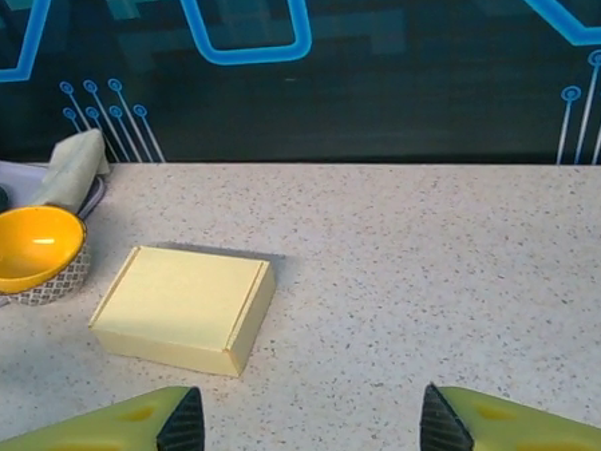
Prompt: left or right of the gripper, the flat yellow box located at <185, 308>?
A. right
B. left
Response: B. left

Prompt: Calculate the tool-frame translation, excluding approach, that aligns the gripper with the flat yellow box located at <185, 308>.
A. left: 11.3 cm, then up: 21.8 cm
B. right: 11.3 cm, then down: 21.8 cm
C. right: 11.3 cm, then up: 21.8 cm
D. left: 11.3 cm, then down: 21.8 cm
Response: D. left: 11.3 cm, then down: 21.8 cm

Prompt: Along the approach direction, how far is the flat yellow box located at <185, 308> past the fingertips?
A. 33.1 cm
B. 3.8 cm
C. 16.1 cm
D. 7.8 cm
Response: A. 33.1 cm

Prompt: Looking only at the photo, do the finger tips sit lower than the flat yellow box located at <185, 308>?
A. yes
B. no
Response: A. yes

